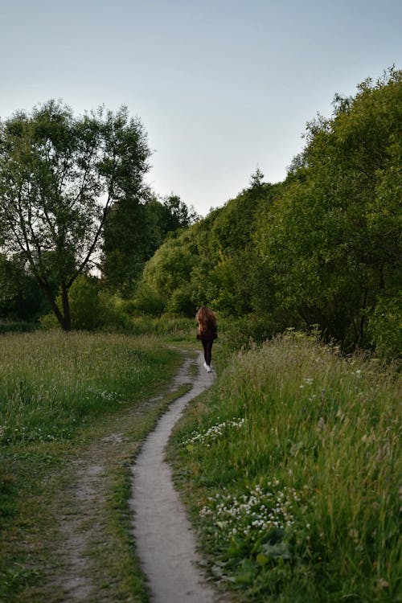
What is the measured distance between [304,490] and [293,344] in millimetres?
7773

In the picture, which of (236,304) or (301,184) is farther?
(236,304)

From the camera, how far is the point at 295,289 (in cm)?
1798

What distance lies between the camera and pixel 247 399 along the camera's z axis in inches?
360

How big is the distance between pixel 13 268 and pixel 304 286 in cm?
1692

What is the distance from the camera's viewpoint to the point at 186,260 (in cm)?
5019

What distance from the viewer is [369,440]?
571 cm

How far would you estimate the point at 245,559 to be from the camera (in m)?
4.87

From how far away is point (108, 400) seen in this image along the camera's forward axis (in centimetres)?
1276

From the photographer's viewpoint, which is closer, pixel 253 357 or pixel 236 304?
pixel 253 357

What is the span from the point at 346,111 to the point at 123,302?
26.9 meters

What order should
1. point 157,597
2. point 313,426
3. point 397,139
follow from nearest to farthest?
point 157,597 → point 313,426 → point 397,139

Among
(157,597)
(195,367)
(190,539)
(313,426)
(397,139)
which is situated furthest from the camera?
(195,367)

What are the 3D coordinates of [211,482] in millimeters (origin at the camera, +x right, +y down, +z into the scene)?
(133, 2391, 6926)

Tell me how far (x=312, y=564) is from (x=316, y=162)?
15.9 metres

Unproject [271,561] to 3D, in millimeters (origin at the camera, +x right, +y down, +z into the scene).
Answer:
(647, 2391, 4828)

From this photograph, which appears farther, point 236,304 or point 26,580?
point 236,304

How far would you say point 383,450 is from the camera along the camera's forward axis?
18.0 feet

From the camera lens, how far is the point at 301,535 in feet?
16.0

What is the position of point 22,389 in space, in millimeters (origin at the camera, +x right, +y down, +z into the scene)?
(-4048, 1992, 11883)

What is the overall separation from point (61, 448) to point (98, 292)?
23.7 meters

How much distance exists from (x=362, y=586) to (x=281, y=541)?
1022 millimetres

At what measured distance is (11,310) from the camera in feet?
140
